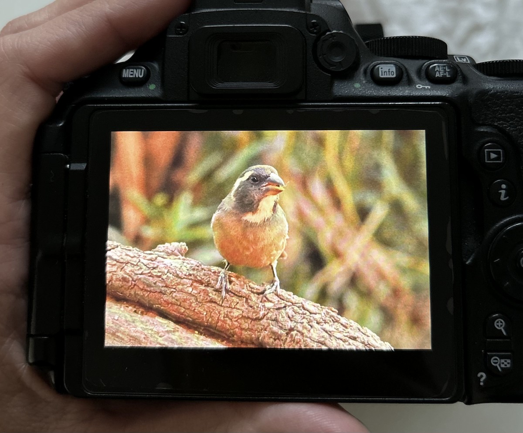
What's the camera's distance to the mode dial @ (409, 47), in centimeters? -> 16.2 cm
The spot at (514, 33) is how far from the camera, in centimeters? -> 21.0 cm
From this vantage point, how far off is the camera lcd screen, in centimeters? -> 15.9 cm
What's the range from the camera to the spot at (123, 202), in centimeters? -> 16.0 cm
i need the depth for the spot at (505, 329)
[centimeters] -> 15.6 cm
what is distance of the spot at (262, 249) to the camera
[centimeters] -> 15.9 cm
